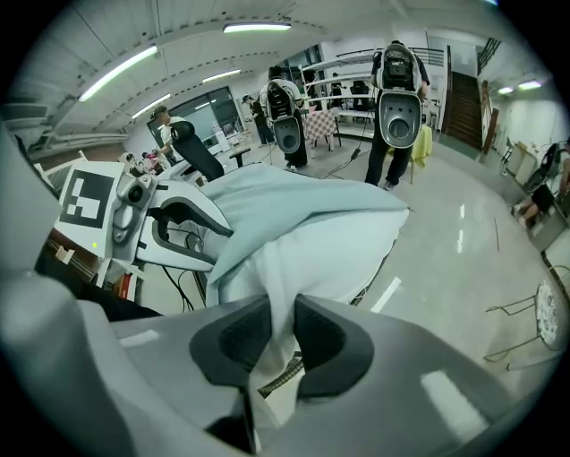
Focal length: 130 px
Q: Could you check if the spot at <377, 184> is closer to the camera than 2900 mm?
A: yes
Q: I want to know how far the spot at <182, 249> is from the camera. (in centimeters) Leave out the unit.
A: 12.4
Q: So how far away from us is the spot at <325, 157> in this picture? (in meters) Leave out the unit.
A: 2.222
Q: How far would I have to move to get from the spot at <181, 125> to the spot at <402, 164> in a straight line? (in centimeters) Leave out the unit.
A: 202.0
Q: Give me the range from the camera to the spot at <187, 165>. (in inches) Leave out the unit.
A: 52.9
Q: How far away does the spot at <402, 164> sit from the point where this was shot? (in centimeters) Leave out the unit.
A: 102.1
